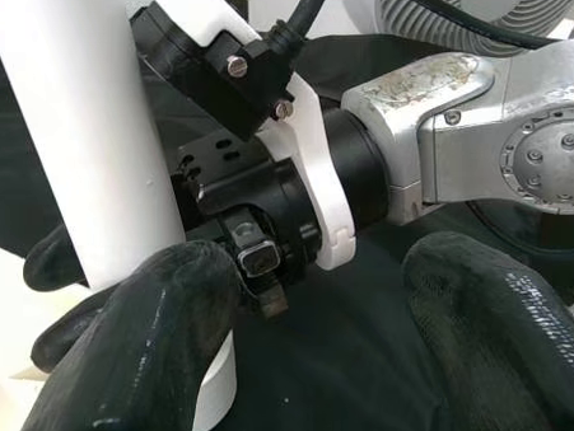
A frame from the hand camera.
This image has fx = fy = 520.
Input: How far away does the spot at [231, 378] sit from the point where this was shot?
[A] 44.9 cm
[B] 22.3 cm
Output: B
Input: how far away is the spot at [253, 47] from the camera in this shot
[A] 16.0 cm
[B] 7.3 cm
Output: A
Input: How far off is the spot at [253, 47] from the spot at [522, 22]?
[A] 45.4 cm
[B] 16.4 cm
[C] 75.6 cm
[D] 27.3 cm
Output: A
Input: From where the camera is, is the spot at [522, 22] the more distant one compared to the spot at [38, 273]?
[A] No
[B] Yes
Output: B
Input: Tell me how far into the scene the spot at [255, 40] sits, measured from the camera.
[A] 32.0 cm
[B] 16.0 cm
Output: B
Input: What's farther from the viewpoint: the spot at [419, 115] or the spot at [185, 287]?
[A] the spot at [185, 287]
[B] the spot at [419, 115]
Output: B
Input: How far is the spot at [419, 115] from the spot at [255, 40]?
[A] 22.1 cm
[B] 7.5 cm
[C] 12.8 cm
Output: B
